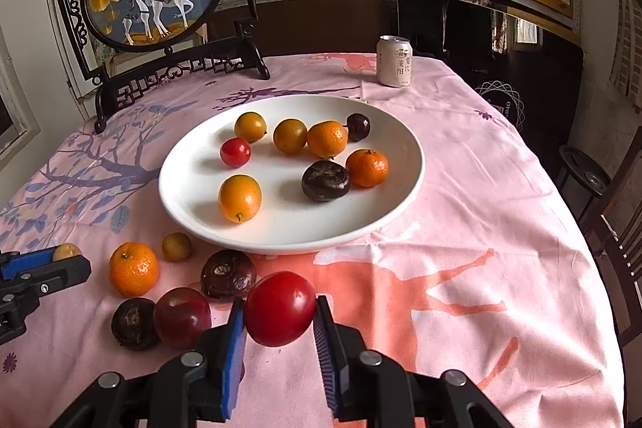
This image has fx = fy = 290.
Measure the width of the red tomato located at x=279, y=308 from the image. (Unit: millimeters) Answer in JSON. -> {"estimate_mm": 28}
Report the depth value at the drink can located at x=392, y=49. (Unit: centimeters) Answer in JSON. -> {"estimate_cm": 38.0}
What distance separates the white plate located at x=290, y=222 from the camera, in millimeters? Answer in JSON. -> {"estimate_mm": 233}
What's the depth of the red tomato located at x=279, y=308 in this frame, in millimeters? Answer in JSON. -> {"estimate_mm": 105}
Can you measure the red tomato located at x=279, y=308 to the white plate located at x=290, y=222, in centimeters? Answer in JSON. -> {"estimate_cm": 13.3}
